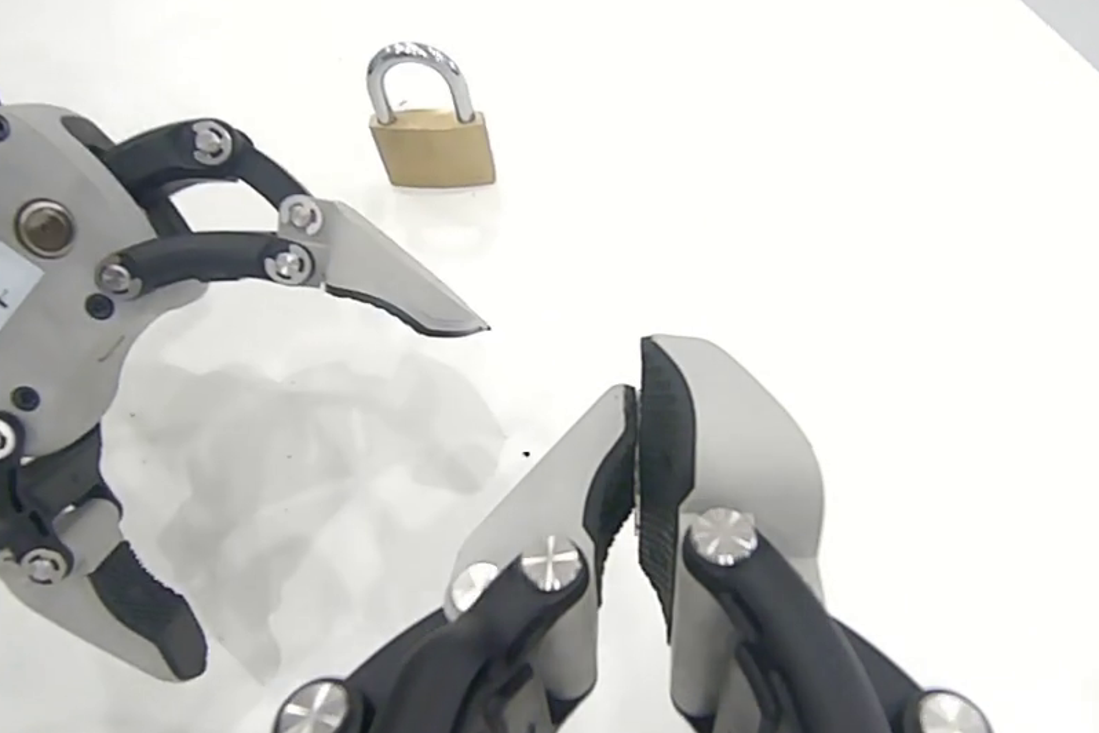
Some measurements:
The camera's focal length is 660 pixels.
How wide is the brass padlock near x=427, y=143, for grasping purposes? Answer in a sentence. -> The estimated width of the brass padlock near x=427, y=143 is 4.2 cm.
